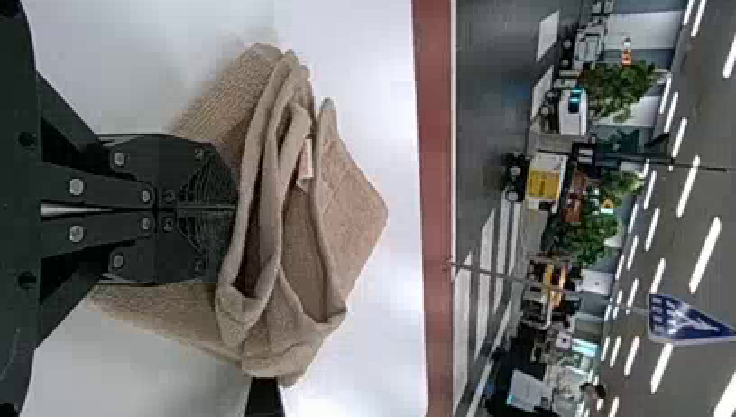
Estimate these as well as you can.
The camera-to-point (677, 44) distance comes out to 7011 mm.
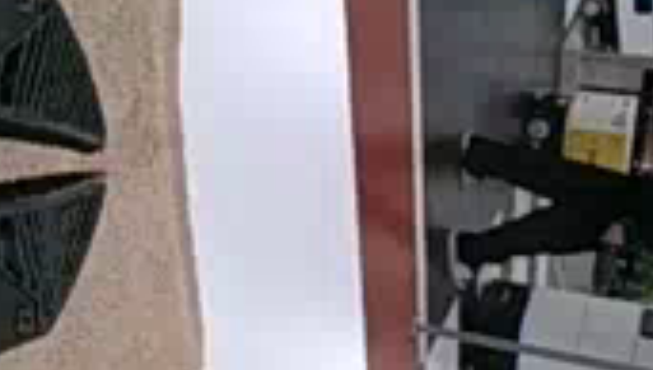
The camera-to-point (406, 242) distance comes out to 3524 mm.
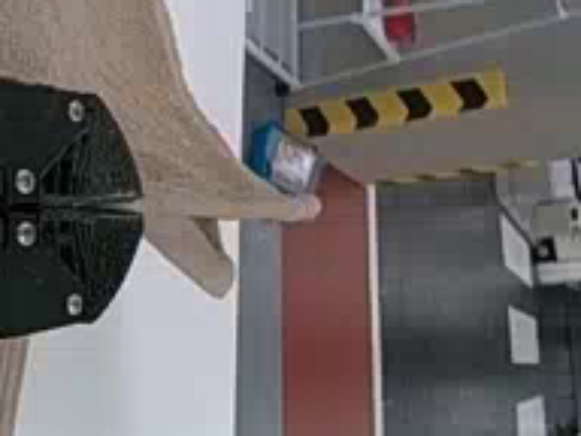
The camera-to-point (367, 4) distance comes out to 1918 mm.
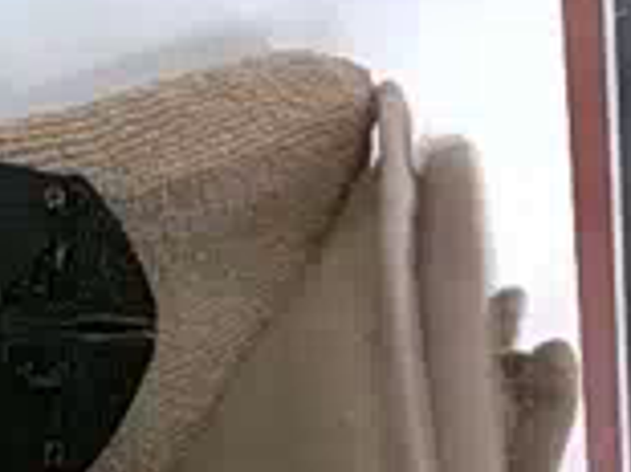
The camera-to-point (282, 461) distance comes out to 216 mm.
